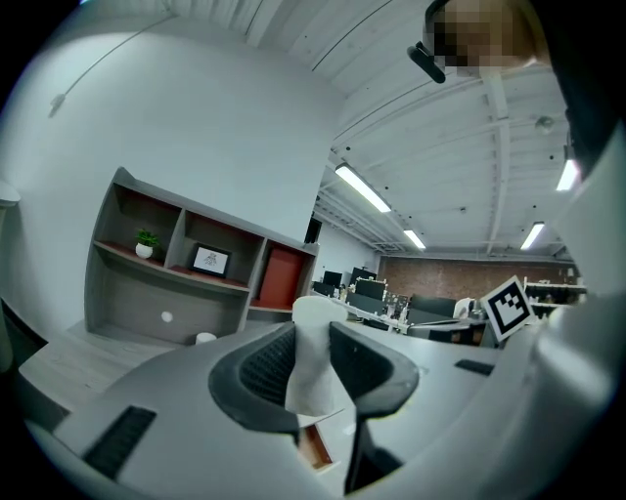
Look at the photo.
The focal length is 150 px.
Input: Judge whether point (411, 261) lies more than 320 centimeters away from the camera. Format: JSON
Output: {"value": true}
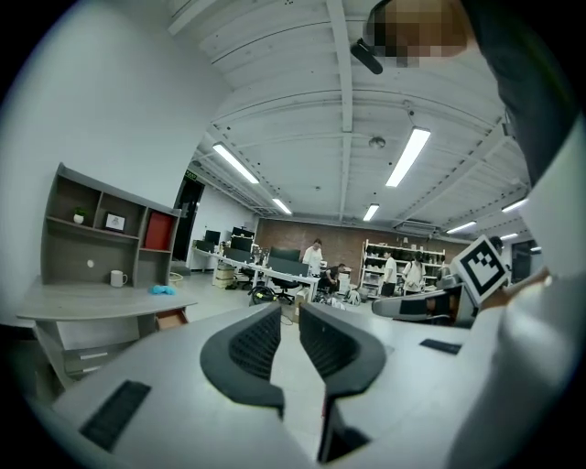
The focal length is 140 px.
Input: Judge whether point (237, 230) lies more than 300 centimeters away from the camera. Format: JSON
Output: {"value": true}
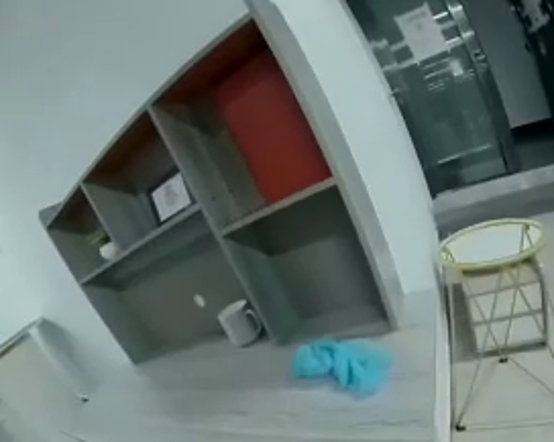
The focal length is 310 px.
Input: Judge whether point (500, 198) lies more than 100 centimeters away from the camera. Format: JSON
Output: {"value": true}
